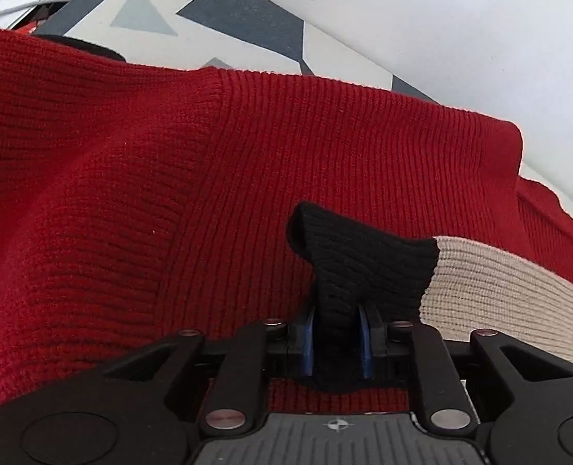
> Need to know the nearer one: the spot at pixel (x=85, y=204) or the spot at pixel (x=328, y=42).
The spot at pixel (x=85, y=204).
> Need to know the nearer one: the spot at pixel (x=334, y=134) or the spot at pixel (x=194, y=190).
The spot at pixel (x=194, y=190).
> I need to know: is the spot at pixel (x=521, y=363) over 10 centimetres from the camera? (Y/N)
N.
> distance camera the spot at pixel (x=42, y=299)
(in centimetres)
9.6 centimetres.
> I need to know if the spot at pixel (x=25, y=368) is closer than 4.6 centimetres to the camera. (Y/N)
N.
